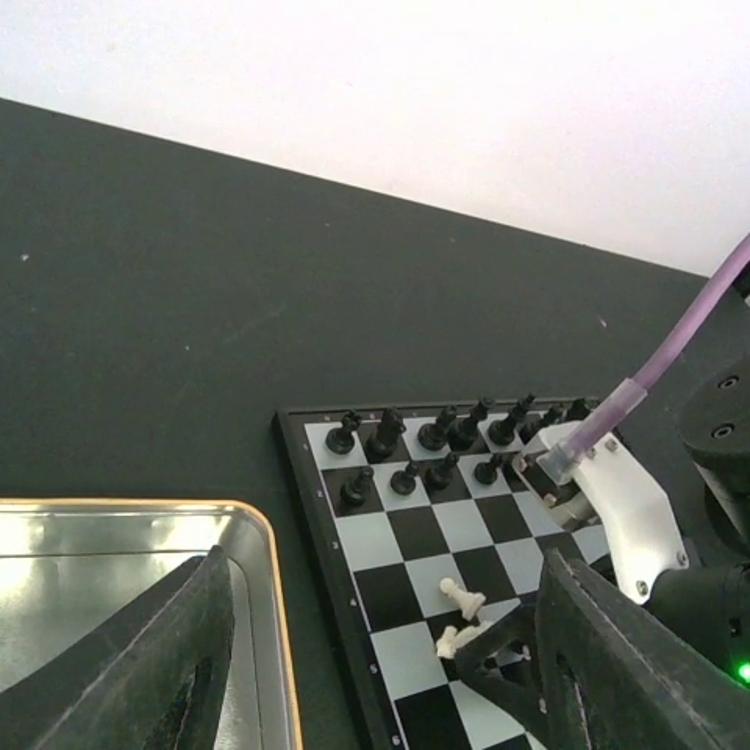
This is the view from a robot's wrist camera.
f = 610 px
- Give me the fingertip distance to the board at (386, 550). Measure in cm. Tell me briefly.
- About 24.8cm straight-line.
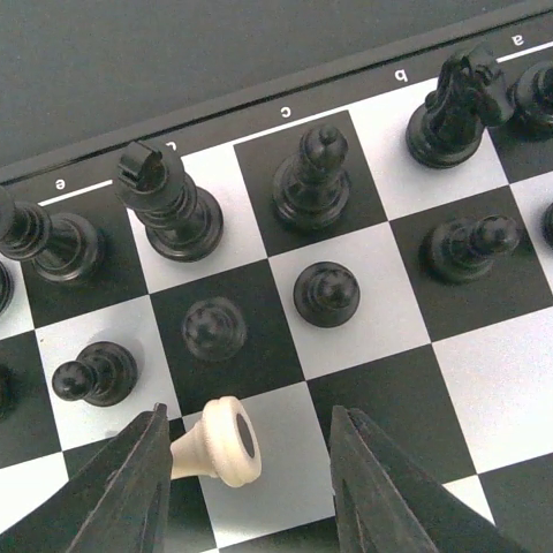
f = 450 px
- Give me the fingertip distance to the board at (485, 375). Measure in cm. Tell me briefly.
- About 5.8cm straight-line.
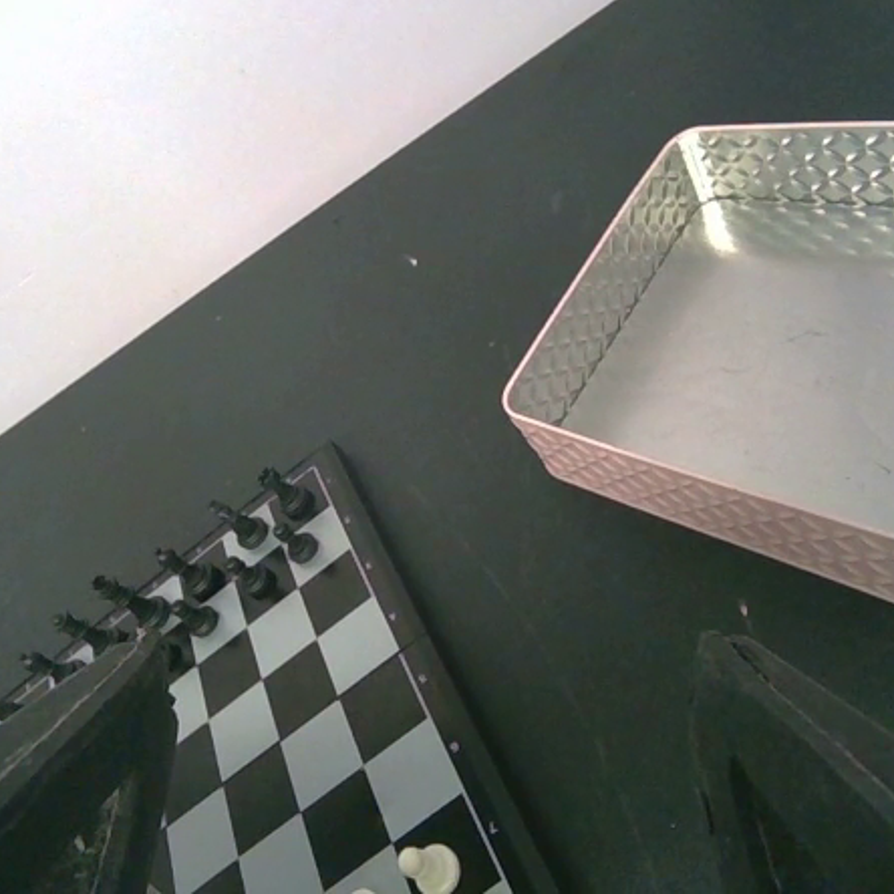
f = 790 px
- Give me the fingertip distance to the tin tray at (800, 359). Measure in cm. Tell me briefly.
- About 28.2cm straight-line.
